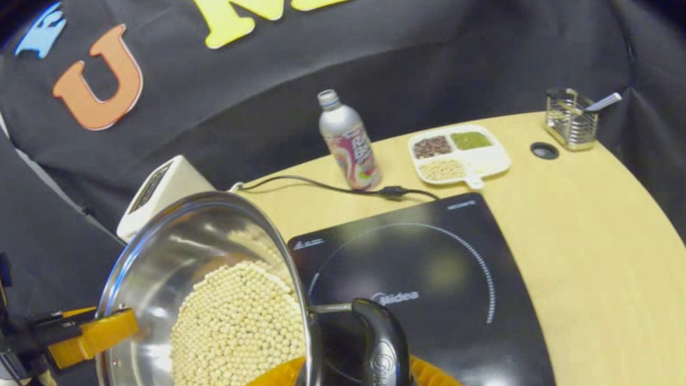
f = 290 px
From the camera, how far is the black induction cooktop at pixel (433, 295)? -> 250mm
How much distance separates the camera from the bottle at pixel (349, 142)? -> 424mm
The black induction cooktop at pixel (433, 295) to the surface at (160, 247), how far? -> 276mm
